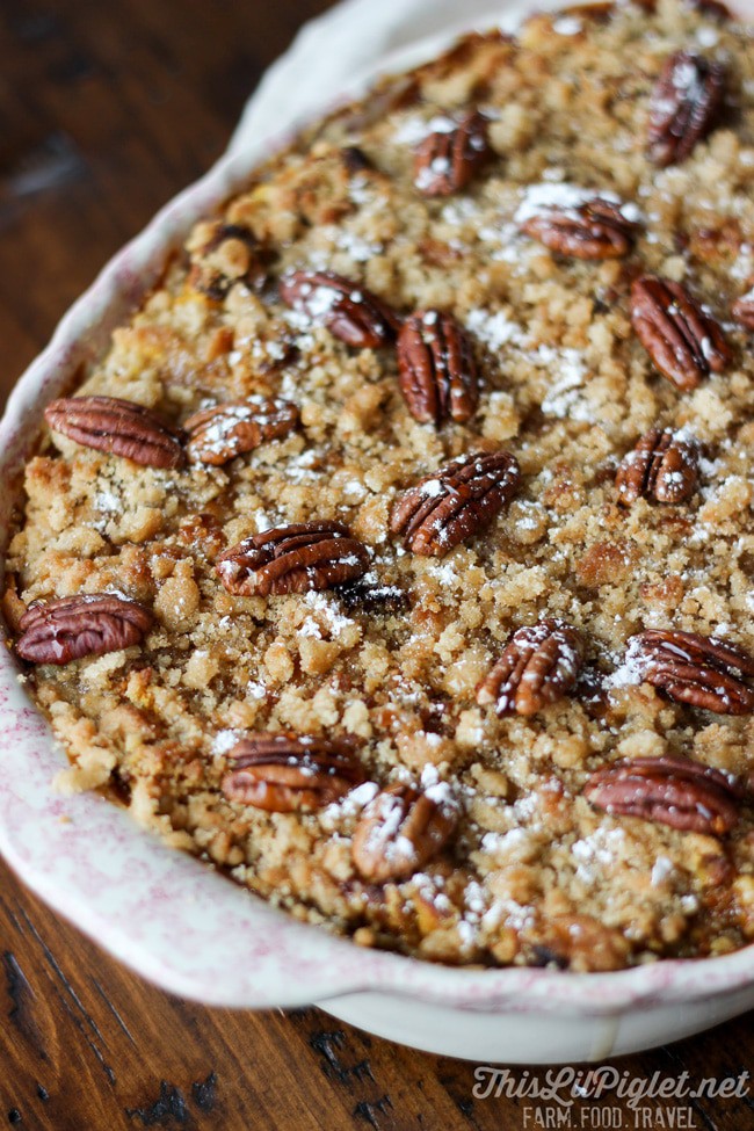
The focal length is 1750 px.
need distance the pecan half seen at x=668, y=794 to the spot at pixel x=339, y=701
I get 7.2cm.
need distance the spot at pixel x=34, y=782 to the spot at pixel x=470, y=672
I get 9.5cm.
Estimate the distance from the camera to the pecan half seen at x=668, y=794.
It's about 35.8cm away.
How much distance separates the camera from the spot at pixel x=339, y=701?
It's 37.6cm away.
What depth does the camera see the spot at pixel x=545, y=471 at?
Depth: 41.0cm.
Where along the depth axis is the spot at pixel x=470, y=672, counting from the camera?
About 37.8cm from the camera.
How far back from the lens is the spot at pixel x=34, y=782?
Somewhere near 36.4cm.
